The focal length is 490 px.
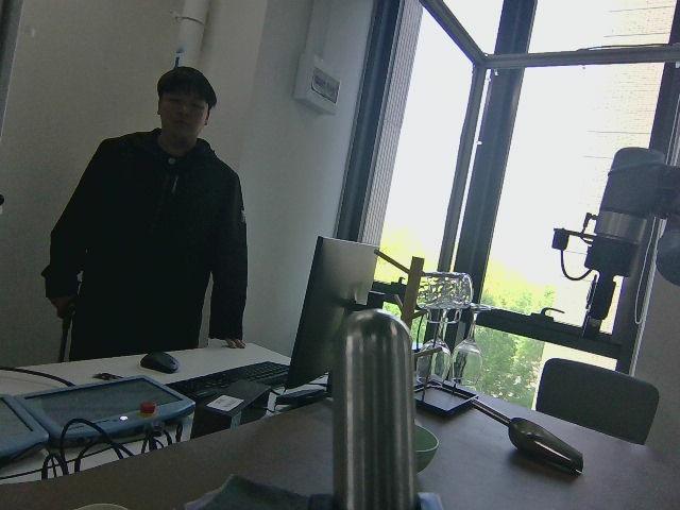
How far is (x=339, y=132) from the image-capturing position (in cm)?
304.0

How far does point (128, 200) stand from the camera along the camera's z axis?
162.3 cm

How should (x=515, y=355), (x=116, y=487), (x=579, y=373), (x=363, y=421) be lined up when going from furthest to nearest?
(x=515, y=355) → (x=579, y=373) → (x=116, y=487) → (x=363, y=421)

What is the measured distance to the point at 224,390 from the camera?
111.6cm

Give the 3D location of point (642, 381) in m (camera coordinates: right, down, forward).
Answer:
(1.191, 0.490, 1.945)

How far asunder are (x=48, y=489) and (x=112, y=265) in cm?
115.6

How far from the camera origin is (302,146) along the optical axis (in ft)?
9.06

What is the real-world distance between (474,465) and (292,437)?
0.32 metres

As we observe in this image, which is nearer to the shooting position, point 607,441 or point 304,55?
point 607,441

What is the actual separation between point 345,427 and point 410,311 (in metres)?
0.83

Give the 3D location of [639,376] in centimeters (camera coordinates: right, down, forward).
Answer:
(124.6, 49.6, 205.7)

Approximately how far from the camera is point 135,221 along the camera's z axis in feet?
5.34

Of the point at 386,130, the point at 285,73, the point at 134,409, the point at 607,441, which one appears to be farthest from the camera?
the point at 386,130

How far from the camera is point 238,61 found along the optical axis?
2406 mm

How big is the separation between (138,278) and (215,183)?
422mm

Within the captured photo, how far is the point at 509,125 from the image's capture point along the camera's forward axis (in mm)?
2802

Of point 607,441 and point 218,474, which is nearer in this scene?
point 218,474

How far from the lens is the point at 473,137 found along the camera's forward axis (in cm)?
143.4

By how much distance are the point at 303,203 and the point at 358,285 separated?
1654mm

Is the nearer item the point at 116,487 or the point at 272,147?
the point at 116,487

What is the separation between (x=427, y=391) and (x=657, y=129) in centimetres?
207.5

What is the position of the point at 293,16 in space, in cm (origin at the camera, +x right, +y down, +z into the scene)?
(-24.1, -124.4, 254.4)

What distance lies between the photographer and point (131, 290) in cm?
164.0
